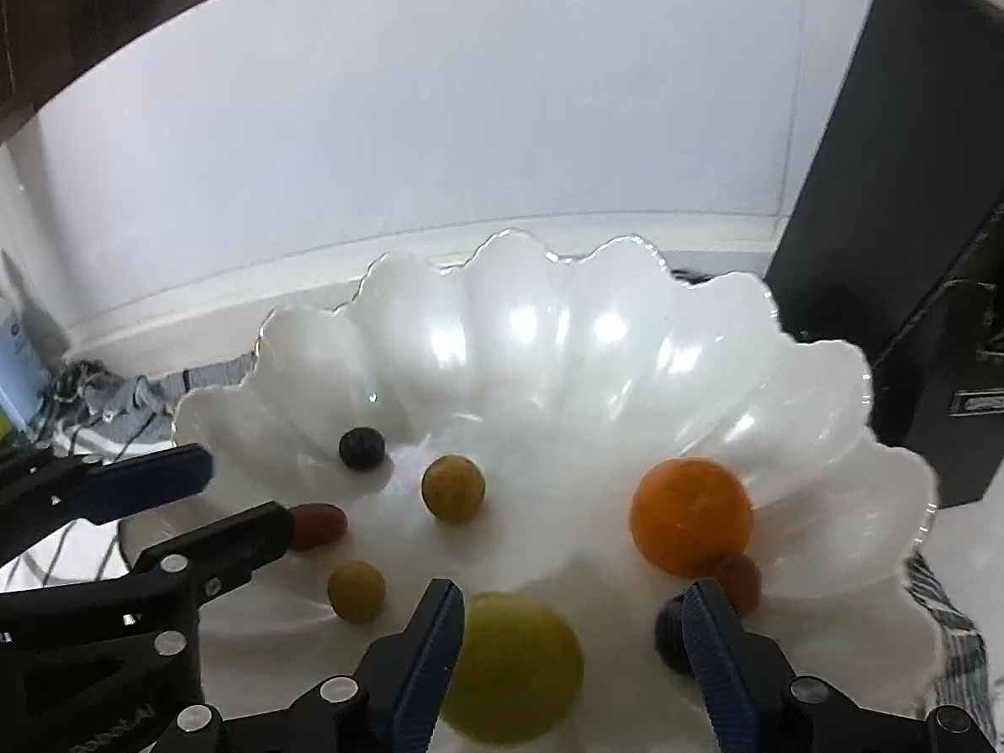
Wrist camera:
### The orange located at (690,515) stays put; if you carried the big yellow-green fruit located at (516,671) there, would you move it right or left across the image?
Right.

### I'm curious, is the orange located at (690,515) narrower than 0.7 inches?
No.

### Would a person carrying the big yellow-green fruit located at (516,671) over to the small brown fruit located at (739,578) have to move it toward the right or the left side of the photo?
Right.

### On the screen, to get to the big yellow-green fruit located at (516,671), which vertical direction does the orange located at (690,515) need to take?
Down.

